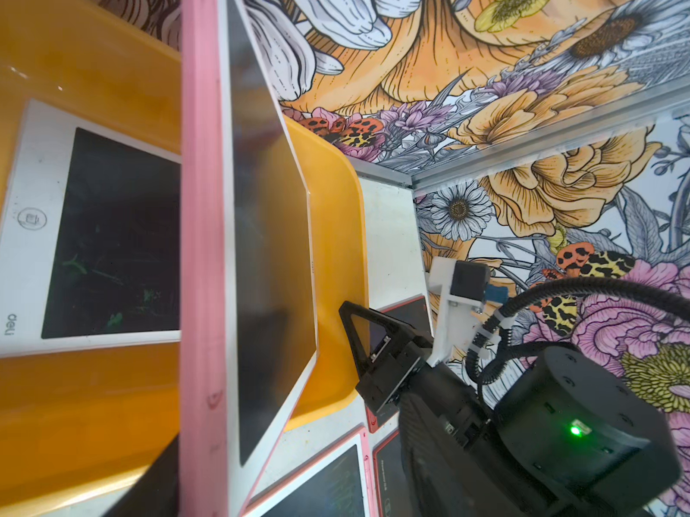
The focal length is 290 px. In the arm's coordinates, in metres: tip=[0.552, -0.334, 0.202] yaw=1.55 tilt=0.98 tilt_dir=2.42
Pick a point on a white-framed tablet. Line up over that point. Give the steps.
White-framed tablet: pixel (81, 286)
Where the gripper would land: (152, 360)
Offset right in the picture ≈ -0.049 m
Offset up in the picture ≈ 0.049 m
Picture right, in the arm's axes = (cos(yaw), sin(yaw)) = (cos(1.55), sin(1.55)) = (0.021, 1.000)
Picture up, in the arm's axes = (-sin(yaw), cos(yaw)) = (-1.000, 0.021)
Move = offset right * picture right + offset up * picture up = -0.049 * (0.021, 1.000) + 0.049 * (-1.000, 0.021) = (-0.050, -0.048) m
Goal = tip + move = (0.552, -0.334) + (-0.050, -0.048) = (0.502, -0.382) m
Distance to move = sqrt((-0.050)^2 + (-0.048)^2) = 0.069 m
Lined up before moving (within 0.02 m)? 0.069 >= 0.02, so no
